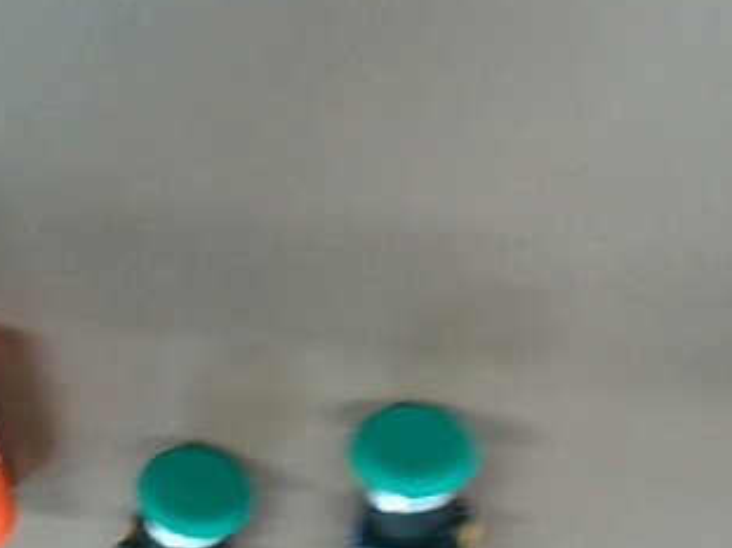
The estimated depth of pixel <575, 194> from the camera is 25.0 cm.
The 3D distance between pixel <469, 88> and pixel <217, 438> comes to 14.9 cm.
Seen from the camera, pixel <521, 353> lies at a depth of 27.5 cm.
